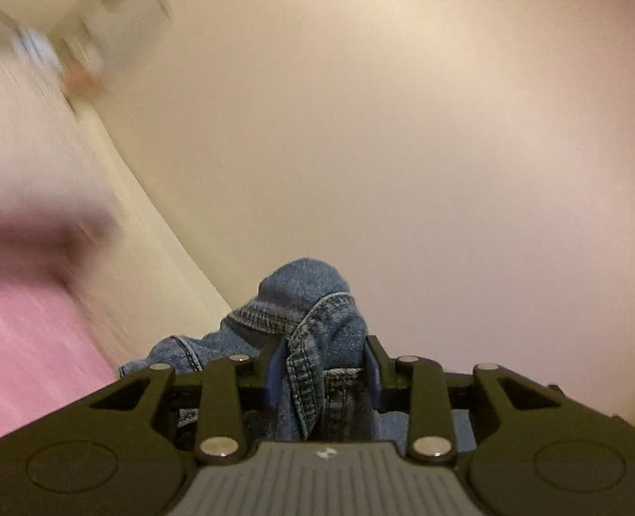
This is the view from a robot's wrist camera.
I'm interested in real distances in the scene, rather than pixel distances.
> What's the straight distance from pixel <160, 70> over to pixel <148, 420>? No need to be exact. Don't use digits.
one hundred thirty-eight centimetres
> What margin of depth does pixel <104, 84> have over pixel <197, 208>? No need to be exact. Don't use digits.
seventeen centimetres
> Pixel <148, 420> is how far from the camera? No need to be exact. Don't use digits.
seven centimetres
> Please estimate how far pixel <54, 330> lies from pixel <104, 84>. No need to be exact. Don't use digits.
one hundred three centimetres
